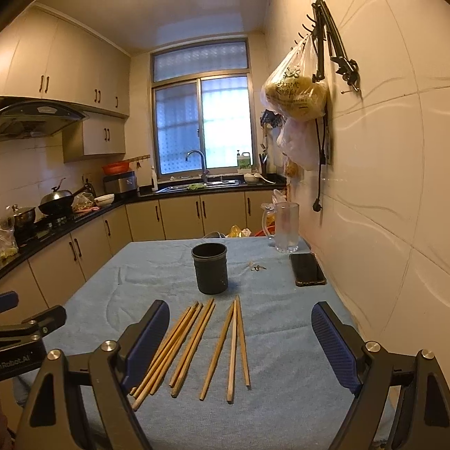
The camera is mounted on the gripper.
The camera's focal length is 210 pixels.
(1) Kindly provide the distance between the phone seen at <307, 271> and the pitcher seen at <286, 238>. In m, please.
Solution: 0.157 m.
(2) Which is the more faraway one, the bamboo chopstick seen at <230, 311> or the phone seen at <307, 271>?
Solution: The phone.
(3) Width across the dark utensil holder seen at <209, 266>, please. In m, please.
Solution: 0.070 m.
